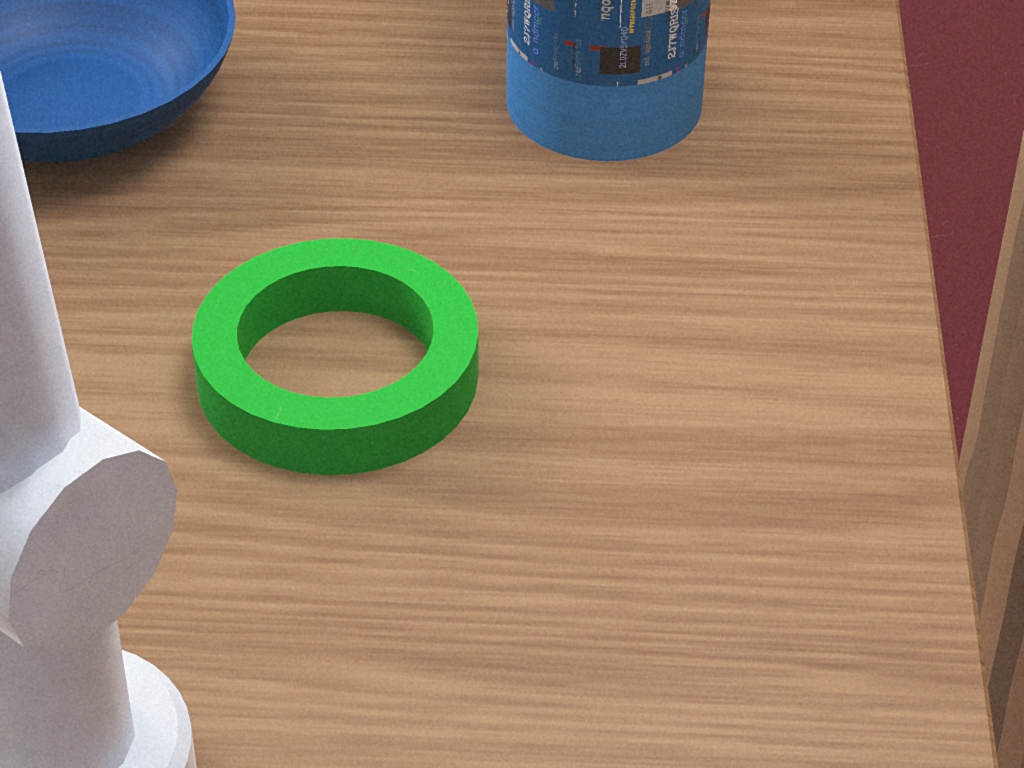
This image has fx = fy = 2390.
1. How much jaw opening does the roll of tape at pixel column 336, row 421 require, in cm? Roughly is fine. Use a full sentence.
Side to side, the width of the roll of tape at pixel column 336, row 421 is about 11 cm.
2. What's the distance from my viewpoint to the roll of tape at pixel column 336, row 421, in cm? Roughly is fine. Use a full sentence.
The roll of tape at pixel column 336, row 421 appears at a camera distance of 88 cm.
